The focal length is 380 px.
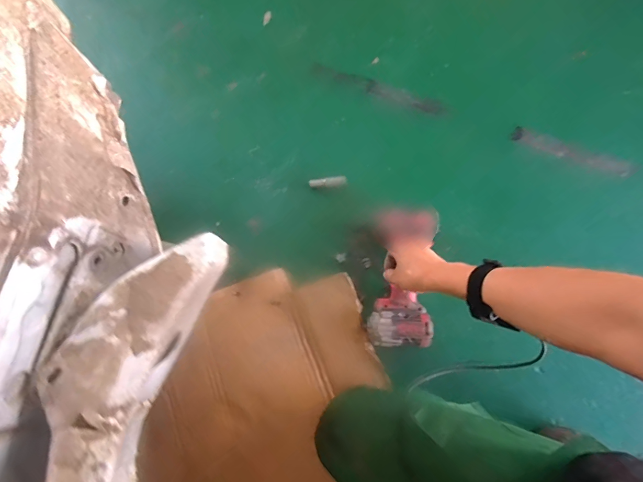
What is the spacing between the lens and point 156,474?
62.8 cm

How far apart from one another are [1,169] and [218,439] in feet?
2.002

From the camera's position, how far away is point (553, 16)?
1028mm

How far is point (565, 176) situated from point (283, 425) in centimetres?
80.3

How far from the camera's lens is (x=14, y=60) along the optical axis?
244 mm

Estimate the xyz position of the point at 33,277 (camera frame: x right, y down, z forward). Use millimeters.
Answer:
(-190, 24, 249)

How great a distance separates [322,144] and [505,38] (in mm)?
668

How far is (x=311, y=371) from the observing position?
0.719 meters

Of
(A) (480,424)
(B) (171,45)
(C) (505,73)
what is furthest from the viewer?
(C) (505,73)

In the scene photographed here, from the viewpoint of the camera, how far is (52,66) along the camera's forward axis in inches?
11.59

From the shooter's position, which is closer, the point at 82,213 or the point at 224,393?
the point at 82,213

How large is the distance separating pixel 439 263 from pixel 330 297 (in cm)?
26.9

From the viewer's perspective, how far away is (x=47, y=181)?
25.6 cm

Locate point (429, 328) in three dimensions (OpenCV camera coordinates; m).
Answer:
(0.195, 0.158, 0.680)

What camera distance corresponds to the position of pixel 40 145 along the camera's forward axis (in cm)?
25.8

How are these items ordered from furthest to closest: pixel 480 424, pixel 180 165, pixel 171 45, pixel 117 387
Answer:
pixel 171 45
pixel 180 165
pixel 480 424
pixel 117 387

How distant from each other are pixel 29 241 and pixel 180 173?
0.642m

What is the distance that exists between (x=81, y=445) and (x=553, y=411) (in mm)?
748

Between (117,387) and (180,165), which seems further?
(180,165)

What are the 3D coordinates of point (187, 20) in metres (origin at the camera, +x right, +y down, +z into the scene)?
(-0.351, -0.576, 0.985)

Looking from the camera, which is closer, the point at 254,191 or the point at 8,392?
the point at 8,392

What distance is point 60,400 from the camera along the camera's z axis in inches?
10.14

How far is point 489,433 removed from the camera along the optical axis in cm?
48.4
